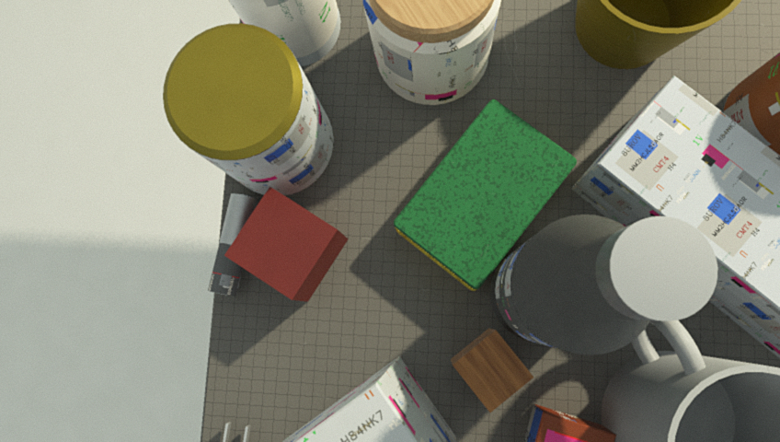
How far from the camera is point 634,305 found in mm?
183

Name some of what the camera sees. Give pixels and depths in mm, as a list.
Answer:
- mug (669, 389): 311 mm
- can (248, 109): 327 mm

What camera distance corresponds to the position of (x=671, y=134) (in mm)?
349

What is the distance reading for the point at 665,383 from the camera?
1.050 ft

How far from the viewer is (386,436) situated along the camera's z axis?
0.246m

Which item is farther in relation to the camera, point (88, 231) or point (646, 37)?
point (88, 231)

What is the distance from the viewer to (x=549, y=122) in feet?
1.402

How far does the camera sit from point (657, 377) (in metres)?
0.337

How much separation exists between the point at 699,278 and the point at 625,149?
18.1cm

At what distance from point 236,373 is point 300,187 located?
0.419 ft

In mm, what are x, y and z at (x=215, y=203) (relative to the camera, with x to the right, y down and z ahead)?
(-364, -37, 1342)

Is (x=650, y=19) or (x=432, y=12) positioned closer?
(x=432, y=12)

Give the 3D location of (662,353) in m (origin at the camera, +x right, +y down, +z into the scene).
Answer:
(0.164, 0.079, 0.386)

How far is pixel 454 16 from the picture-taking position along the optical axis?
1.069 ft

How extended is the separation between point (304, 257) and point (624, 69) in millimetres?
246

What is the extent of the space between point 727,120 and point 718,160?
0.023 m

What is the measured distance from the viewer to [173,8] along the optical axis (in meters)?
1.413

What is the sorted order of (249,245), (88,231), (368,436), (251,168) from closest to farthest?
(368,436), (251,168), (249,245), (88,231)
